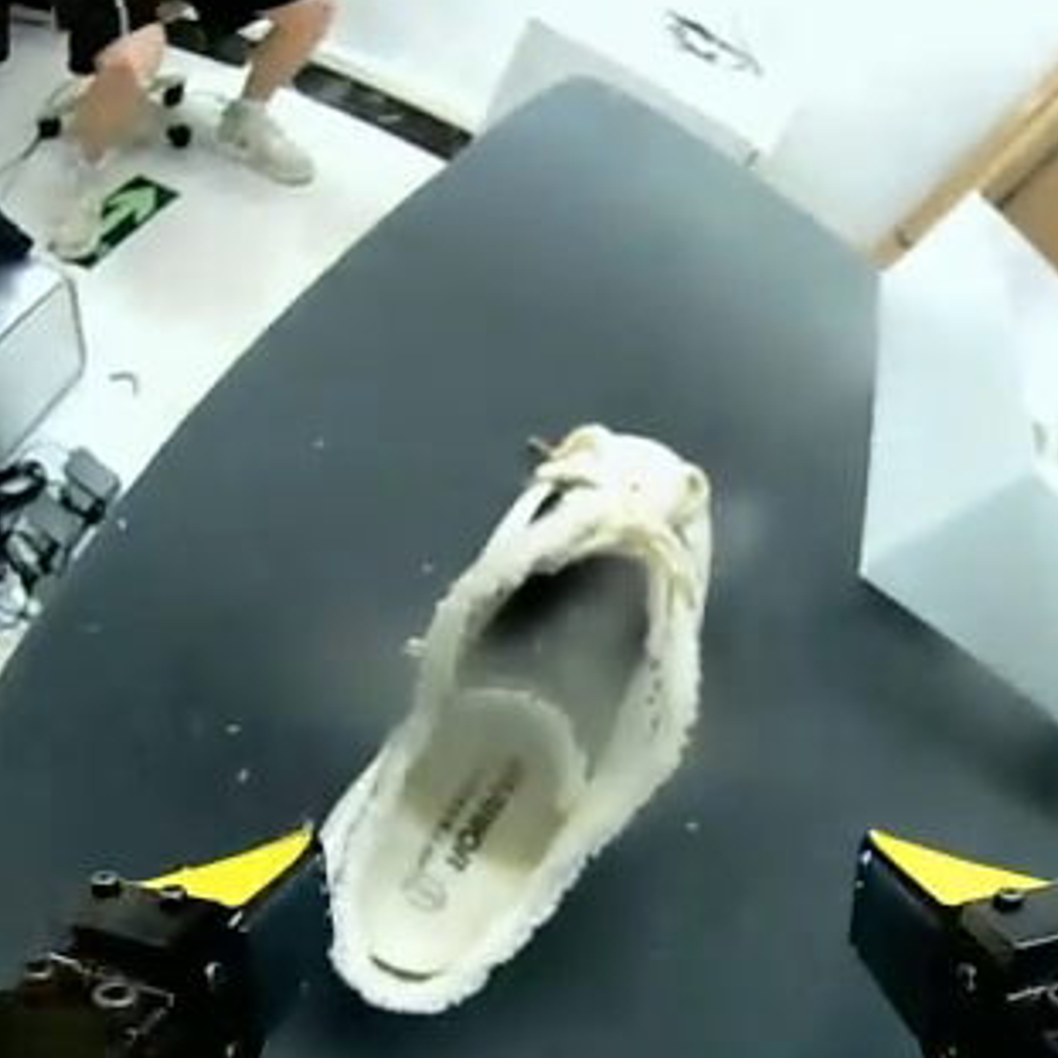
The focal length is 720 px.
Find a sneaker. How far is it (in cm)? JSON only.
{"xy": [511, 726], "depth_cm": 26.5}
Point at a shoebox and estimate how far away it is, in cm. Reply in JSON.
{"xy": [1022, 471], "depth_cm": 32.8}
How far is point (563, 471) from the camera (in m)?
0.297
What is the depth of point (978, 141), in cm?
106.4
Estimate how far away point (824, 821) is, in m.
0.354
